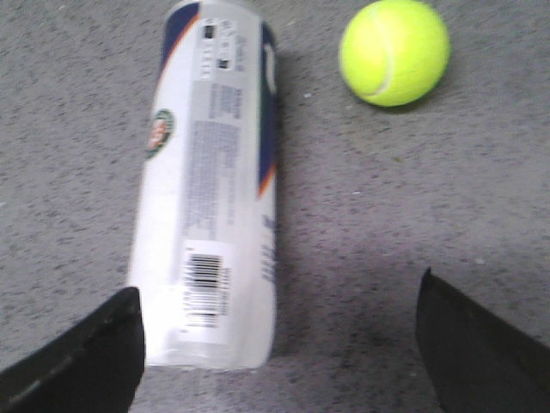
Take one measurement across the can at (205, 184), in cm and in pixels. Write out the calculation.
Physical size: about 6.7 cm
Endpoints: (142, 184), (275, 184)
Size in the image = 275 - 142 = 133 px
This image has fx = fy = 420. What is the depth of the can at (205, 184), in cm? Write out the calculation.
Depth = focal length * physical size / size in the image = 420 * 6.7 / 133 = 21.2 cm
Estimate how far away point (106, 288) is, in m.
0.253
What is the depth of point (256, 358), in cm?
18.1
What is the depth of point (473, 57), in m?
0.300
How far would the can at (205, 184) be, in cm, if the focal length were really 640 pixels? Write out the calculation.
Depth = focal length * physical size / size in the image = 640 * 6.7 / 133 = 32.2 cm
